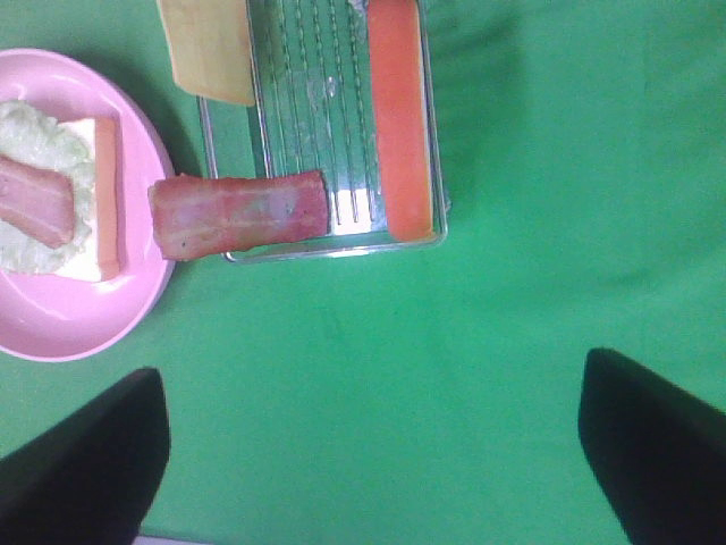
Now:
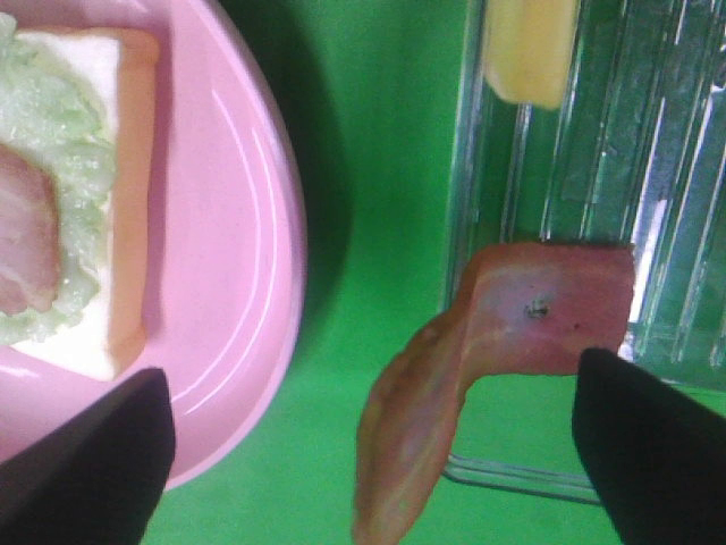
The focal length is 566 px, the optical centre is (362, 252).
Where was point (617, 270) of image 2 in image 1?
[314, 181]
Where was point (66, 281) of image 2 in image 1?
[77, 227]
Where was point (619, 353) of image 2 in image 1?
[331, 224]
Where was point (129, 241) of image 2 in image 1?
[105, 208]
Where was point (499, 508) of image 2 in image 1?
[308, 336]
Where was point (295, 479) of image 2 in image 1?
[205, 345]
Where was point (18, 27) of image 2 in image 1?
[58, 122]
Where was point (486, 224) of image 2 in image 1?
[260, 174]
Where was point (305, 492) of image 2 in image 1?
[211, 353]
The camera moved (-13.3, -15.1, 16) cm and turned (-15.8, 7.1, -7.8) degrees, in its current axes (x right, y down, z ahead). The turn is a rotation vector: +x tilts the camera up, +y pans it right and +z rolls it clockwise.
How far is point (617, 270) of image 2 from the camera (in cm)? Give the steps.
Same point in image 1: (314, 181)
Lens distortion: small
With the camera's turn undone = (314, 181) rotated by (15.8, -7.1, 7.8) degrees = (258, -2)
Shift in x = 258 - 617 = -359 px
Pixels from centre = 258 - 362 = -104 px
Depth = (focal length * move right - pixels from centre * move ahead) / shift = (566 * (-13.3) - (-104) * 16) / (-359) = (-7527.8 - (-1664)) / (-359) = -5863.8 / (-359) = 16.3 cm
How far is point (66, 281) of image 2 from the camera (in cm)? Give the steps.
Same point in image 1: (77, 227)
Lens distortion: small
With the camera's turn undone = (77, 227) rotated by (15.8, -7.1, 7.8) degrees = (-22, 6)
Shift in y = 6 - 281 = -275 px
Pixels from centre = 6 - 252 = -246 px
Depth = (focal length * move down - pixels from centre * move ahead) / shift = (566 * (-15.1) - (-246) * 16) / (-275) = (-8546.6 - (-3936)) / (-275) = -4610.6 / (-275) = 16.8 cm
